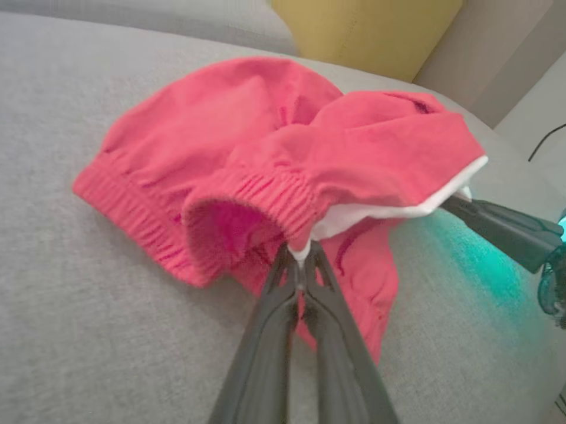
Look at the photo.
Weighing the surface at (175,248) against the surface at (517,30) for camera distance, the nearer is the surface at (175,248).
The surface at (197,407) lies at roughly 11.3 cm from the camera.
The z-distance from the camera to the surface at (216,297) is 14.1 cm.
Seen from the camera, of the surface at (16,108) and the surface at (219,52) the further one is the surface at (219,52).
